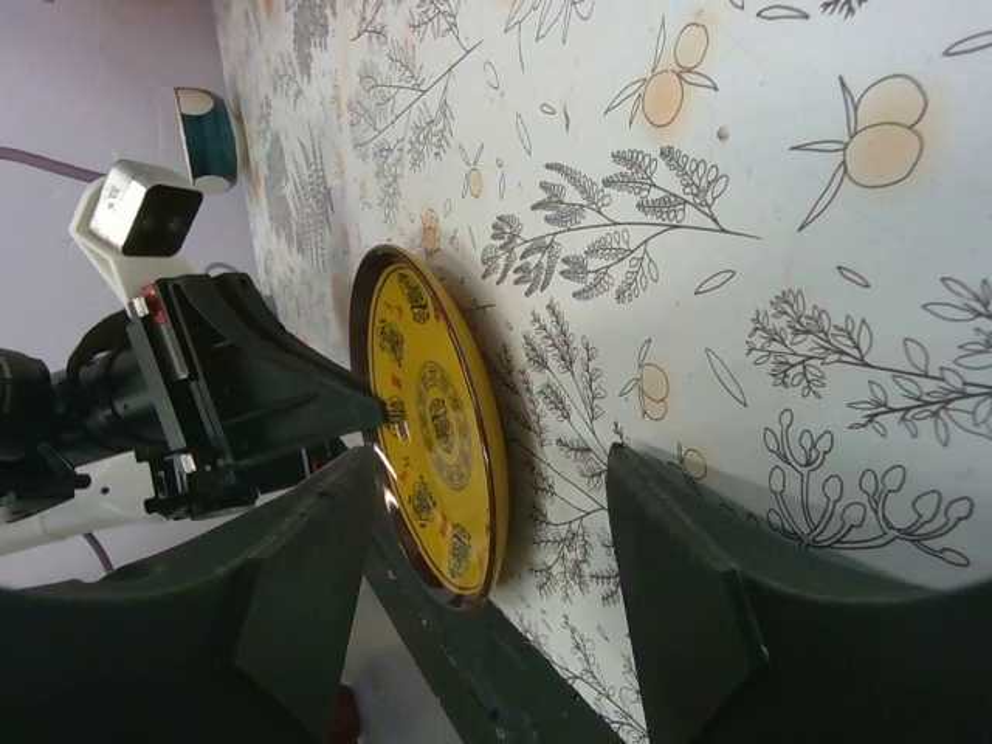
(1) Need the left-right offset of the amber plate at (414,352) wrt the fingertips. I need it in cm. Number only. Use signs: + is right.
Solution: -3.6
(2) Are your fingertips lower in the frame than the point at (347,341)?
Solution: yes
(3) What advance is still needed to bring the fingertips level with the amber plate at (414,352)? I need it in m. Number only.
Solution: 0.103
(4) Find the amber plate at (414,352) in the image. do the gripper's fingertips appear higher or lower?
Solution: lower
